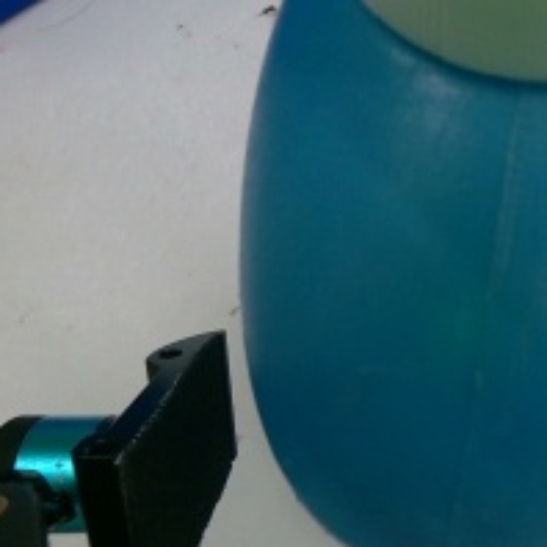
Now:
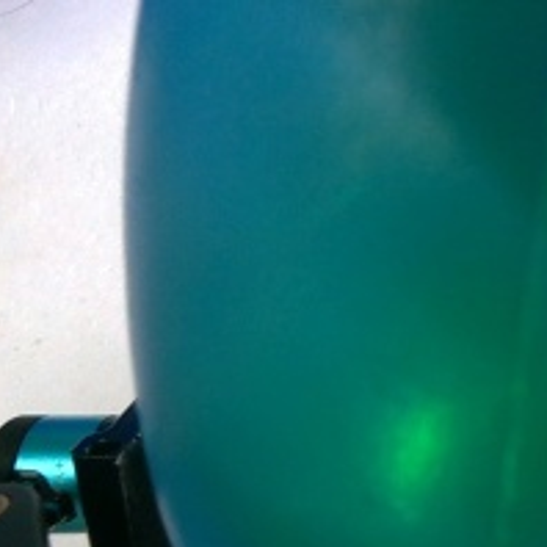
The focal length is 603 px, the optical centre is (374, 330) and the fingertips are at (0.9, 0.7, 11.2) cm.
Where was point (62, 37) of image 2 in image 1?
[100, 52]
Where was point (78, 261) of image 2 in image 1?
[109, 256]
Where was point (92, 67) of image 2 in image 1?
[127, 81]
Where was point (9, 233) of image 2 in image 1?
[46, 228]
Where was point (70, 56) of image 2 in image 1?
[107, 70]
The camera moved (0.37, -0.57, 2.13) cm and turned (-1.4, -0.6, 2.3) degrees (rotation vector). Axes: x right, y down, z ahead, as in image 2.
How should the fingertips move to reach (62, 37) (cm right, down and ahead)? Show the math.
Match in image 1: (100, 52)
Lens distortion: small
Without the rotation = (100, 52) rotated by (1.4, 0.6, -2.3) degrees = (93, 47)
Shift in x = 93 - 62 = 31 px
Pixels from centre = 93 - 374 = -281 px
Depth = (focal length * move right - pixels from centre * move ahead) / shift = (603 * 0.37 - (-281) * 2.13) / 31 = (223.11 - (-598.53)) / 31 = 821.64 / 31 = 26.5 cm
Right of the camera: about -13.9 cm
Down from the camera: about -13.0 cm
From the fingertips = (right, down, depth) - fingertips = (-13.9, -13.0, 26.5) - (0.9, 0.7, 11.2) = (-14.8, -13.7, 15.3) cm
If I closed now, would that point be between the fingertips? no
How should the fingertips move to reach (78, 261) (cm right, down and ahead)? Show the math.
Match in image 1: (109, 256)
Lens distortion: small
Without the rotation = (109, 256) rotated by (1.4, 0.6, -2.3) degrees = (113, 252)
Shift in x = 113 - 78 = 35 px
Pixels from centre = 113 - 374 = -261 px
Depth = (focal length * move right - pixels from centre * move ahead) / shift = (603 * 0.37 - (-261) * 2.13) / 35 = (223.11 - (-555.93)) / 35 = 779.04 / 35 = 22.3 cm
Right of the camera = (x - centre x) * depth / focal length = (78 - 374) * 22.3 / 603 = -10.9 cm
Down from the camera = (y - centre y) * depth / focal length = (261 - 330) * 22.3 / 603 = -2.6 cm
From the fingertips = (right, down, depth) - fingertips = (-10.9, -2.6, 22.3) - (0.9, 0.7, 11.2) = (-11.8, -3.3, 11.1) cm
If I closed now, would that point be between the fingertips? no
